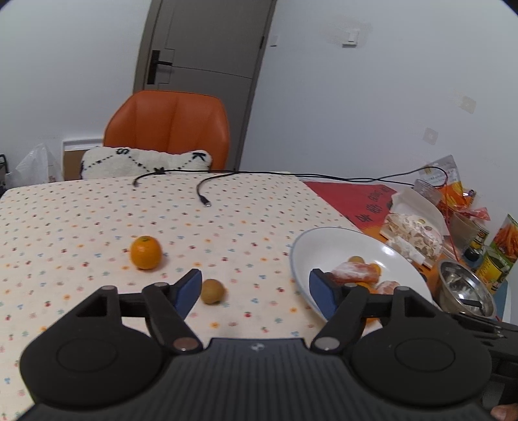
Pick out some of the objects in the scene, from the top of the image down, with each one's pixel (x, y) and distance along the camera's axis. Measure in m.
1. gray door: [214, 48]; 1.356 m
2. orange leather chair: [172, 122]; 0.832 m
3. black and white pillow: [99, 162]; 0.671 m
4. colorful snack bag: [454, 196]; 0.578 m
5. white bowl: [324, 248]; 0.335 m
6. orange fruit: [146, 252]; 0.245 m
7. small brown round fruit: [213, 291]; 0.232 m

